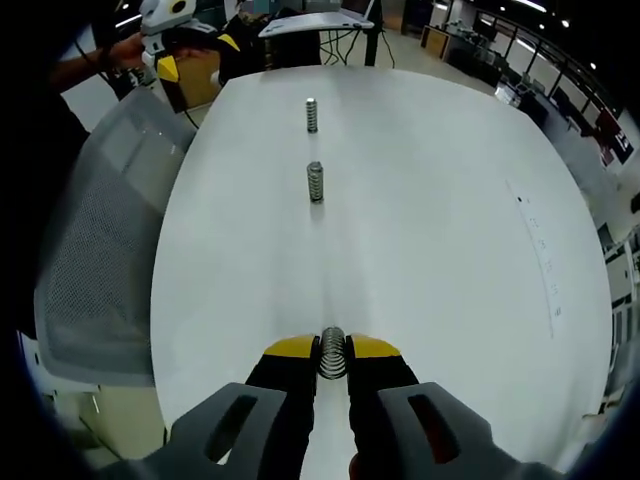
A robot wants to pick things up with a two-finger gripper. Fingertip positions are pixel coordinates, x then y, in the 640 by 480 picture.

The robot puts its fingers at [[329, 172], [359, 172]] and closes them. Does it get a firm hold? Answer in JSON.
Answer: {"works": false, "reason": "misses"}

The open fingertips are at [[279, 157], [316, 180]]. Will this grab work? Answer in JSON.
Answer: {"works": false, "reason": "finger_hits_object"}

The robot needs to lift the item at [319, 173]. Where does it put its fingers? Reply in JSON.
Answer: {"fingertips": [[299, 187], [331, 183]]}

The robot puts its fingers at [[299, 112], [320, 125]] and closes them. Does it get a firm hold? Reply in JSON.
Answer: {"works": true}

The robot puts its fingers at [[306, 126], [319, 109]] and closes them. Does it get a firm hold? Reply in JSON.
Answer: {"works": true}

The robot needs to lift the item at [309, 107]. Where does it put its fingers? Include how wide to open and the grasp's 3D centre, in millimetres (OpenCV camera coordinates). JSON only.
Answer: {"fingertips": [[301, 112], [322, 123]], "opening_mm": 45, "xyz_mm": [-23, -183, 267]}

